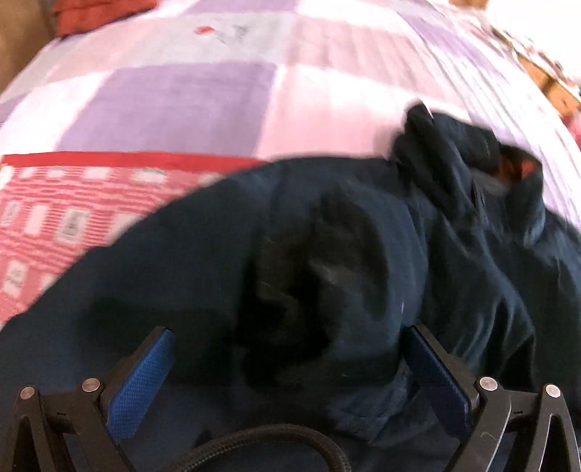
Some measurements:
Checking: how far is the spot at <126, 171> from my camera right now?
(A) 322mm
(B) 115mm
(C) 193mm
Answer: C
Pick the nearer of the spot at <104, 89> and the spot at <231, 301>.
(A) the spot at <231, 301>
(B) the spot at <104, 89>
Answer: A
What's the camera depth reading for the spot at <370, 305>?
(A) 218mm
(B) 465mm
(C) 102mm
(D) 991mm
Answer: C
